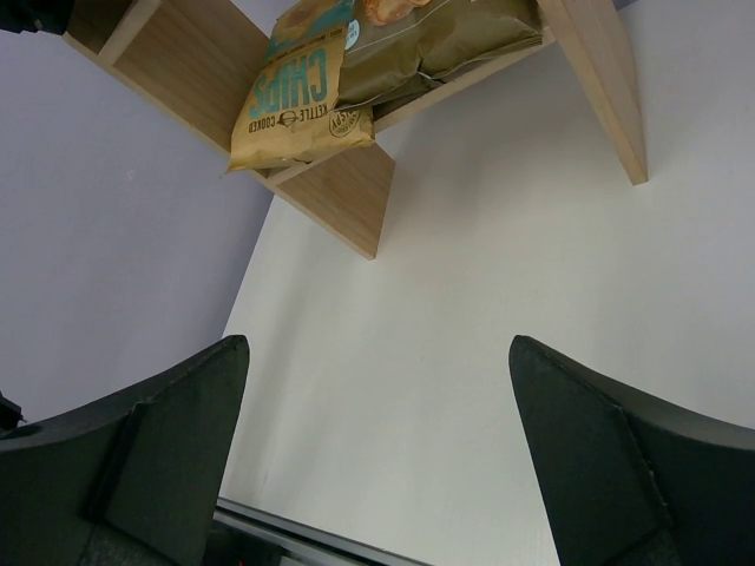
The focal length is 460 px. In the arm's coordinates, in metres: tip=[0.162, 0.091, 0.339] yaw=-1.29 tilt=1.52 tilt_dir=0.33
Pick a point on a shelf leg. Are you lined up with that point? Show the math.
Shelf leg: at (596, 83)
Spot straight below the gripper: (664, 505)
Error right in the picture ≈ 0.087 m, ignoring height (the point only appears left of the landing spot because of the viewpoint)
Error up in the picture ≈ 0.295 m
Picture right, in the arm's axes = (cos(yaw), sin(yaw)) = (cos(-1.29), sin(-1.29)) = (0.277, -0.961)
Picture up, in the arm's axes = (-sin(yaw), cos(yaw)) = (0.961, 0.277)
Move = error right * picture right + error up * picture up = 0.087 * (0.277, -0.961) + 0.295 * (0.961, 0.277) = (0.308, -0.002) m
New position = tip + move = (0.162, 0.091) + (0.308, -0.002) = (0.470, 0.089) m
Distance to move = sqrt(0.308^2 + (-0.002)^2) = 0.308 m
Lined up (within 0.02 m)? 0.308 >= 0.02, so no
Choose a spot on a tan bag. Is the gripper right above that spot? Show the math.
Tan bag: at (295, 100)
Spot straight below the gripper: (664, 505)
Error right in the picture ≈ -0.161 m
Error up in the picture ≈ 0.376 m
Picture right, in the arm's axes = (cos(yaw), sin(yaw)) = (cos(-1.29), sin(-1.29)) = (0.277, -0.961)
Picture up, in the arm's axes = (-sin(yaw), cos(yaw)) = (0.961, 0.277)
Move = error right * picture right + error up * picture up = -0.161 * (0.277, -0.961) + 0.376 * (0.961, 0.277) = (0.317, 0.259) m
New position = tip + move = (0.162, 0.091) + (0.317, 0.259) = (0.479, 0.350) m
Distance to move = sqrt(0.317^2 + 0.259^2) = 0.409 m
Lined up (within 0.02 m)? 0.409 >= 0.02, so no
